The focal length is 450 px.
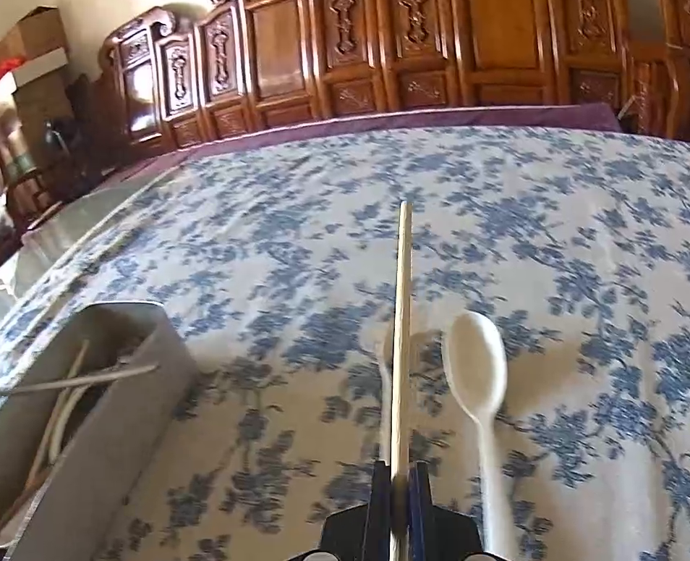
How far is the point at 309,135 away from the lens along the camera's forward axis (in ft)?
4.045

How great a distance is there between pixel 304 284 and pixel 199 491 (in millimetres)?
184

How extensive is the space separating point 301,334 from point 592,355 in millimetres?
190

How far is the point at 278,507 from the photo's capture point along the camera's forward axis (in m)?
0.198

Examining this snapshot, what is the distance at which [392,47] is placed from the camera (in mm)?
1206

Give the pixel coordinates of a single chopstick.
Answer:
(402, 343)

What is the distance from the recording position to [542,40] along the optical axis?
1.014 meters

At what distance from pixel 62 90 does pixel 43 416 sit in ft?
7.031

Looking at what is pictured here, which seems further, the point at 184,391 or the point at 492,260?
the point at 492,260

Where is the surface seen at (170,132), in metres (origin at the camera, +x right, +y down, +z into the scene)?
(-0.718, -0.630, 1.668)

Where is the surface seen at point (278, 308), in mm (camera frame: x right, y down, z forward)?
(-51, 20, 339)

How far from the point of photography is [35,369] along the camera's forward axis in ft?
0.916

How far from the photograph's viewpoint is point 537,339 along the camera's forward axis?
0.815 feet

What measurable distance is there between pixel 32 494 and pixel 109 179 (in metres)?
1.764

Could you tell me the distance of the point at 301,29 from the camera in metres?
1.294

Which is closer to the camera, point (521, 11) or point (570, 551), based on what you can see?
point (570, 551)

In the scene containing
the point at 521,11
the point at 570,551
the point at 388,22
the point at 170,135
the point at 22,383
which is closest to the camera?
the point at 570,551

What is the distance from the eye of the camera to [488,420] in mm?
206
